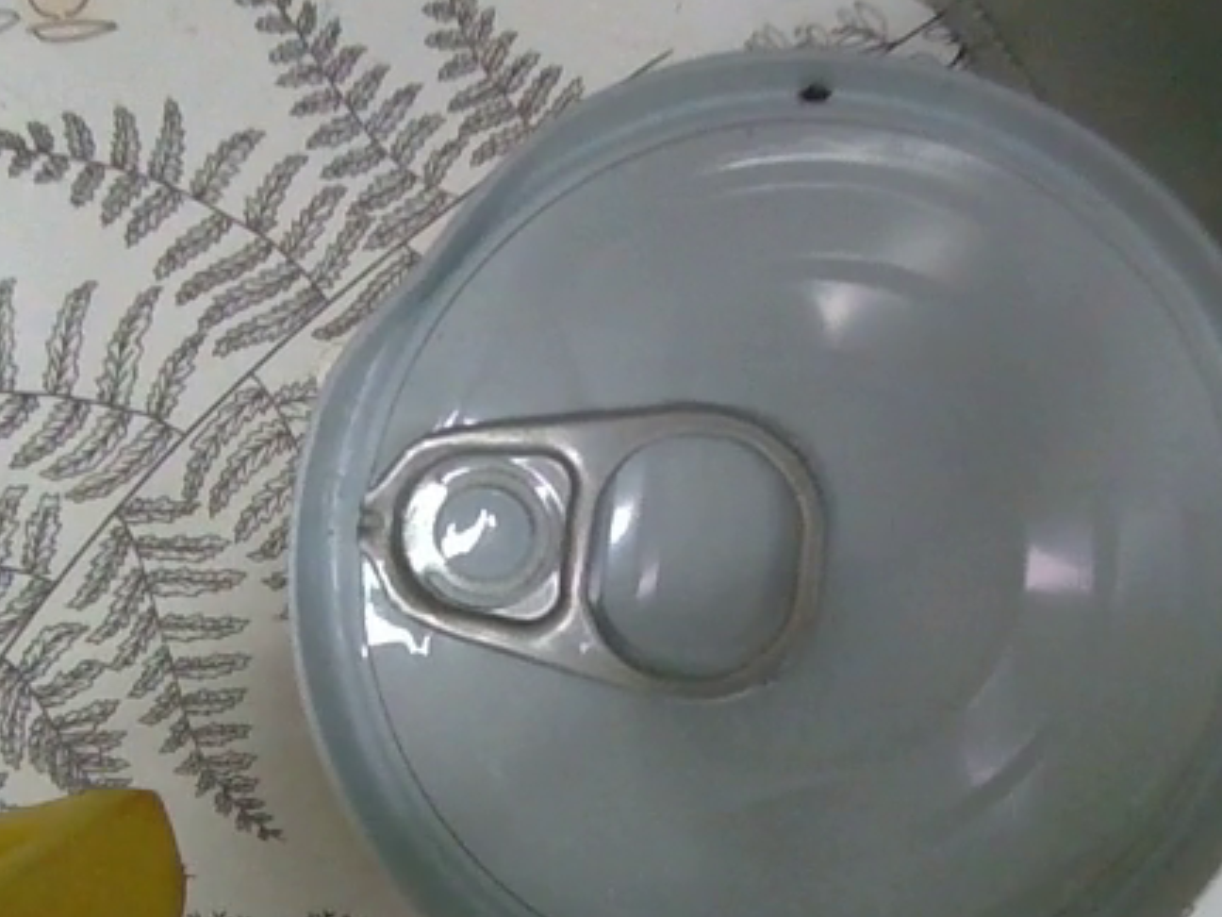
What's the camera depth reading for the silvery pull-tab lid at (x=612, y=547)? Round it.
3 inches.
